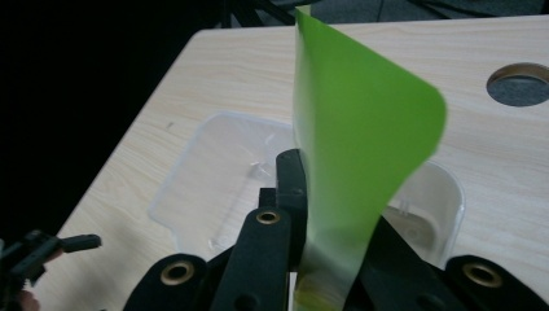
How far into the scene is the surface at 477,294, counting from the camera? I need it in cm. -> It's about 5.2 cm away.
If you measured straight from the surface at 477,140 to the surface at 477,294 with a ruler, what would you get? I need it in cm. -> That's roughly 24.7 cm.
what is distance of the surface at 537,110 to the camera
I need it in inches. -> It's roughly 9.4 in from the lens.
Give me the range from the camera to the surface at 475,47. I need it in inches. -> It's roughly 11.5 in from the lens.
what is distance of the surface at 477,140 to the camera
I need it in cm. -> The surface at 477,140 sits about 24.9 cm away.
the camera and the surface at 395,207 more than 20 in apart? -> no
